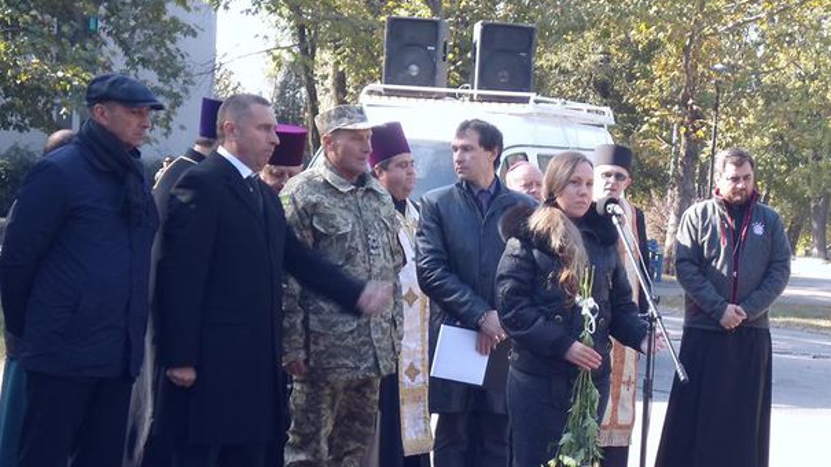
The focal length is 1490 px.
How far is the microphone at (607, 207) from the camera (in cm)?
634.4
